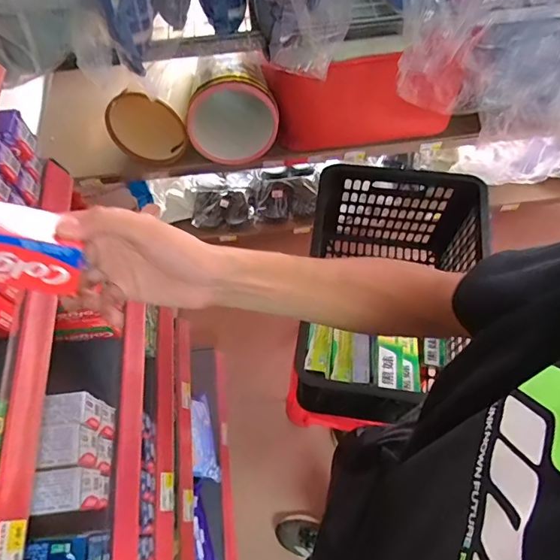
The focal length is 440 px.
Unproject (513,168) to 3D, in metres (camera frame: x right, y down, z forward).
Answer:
(0.681, -0.324, 1.319)

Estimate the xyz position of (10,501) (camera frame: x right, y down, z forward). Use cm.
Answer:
(-28.2, 23.1, 44.4)

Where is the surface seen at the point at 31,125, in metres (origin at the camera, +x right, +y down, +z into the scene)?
(-0.730, -0.455, 1.285)

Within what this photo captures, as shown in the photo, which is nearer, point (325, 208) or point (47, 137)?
point (325, 208)

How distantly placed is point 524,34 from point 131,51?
82.5cm

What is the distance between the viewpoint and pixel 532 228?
1700mm

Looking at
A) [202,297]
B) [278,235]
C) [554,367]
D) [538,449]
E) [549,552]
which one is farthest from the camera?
[278,235]

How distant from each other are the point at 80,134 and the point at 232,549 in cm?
128.8

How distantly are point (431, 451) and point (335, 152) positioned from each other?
1.06 meters

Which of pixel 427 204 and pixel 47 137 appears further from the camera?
pixel 47 137

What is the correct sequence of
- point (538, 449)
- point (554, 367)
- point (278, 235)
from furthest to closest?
point (278, 235) > point (554, 367) > point (538, 449)

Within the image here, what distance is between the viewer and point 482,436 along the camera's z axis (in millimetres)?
301

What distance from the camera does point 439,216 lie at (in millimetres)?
1059

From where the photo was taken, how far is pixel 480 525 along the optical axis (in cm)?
26.1

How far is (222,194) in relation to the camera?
1574 mm

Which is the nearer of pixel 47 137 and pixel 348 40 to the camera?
pixel 348 40

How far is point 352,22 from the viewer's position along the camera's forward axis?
96.2 cm

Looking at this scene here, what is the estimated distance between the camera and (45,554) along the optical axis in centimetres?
45.3

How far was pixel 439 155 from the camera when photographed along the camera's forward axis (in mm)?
1544

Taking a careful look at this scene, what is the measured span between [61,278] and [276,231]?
1330 mm

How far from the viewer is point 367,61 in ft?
3.35

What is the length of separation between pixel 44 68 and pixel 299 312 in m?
0.87

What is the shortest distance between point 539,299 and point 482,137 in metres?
1.11
